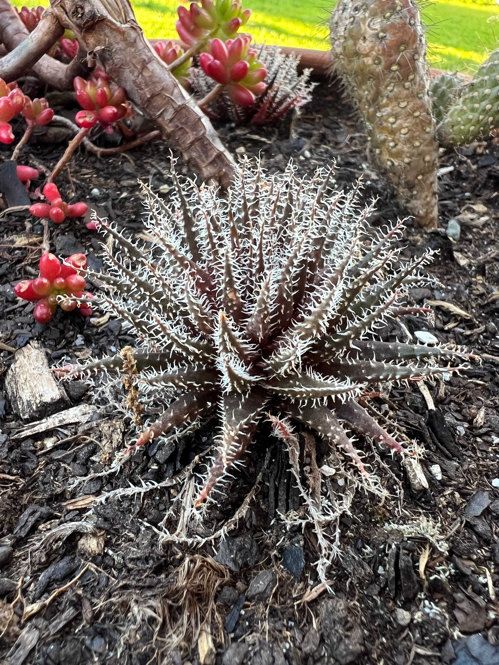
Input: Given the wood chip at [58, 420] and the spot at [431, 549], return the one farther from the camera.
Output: the wood chip at [58, 420]
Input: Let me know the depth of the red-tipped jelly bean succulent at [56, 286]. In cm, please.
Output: 27.7 cm
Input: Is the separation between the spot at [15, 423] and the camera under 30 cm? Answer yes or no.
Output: yes
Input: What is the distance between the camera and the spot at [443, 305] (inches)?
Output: 12.3 in
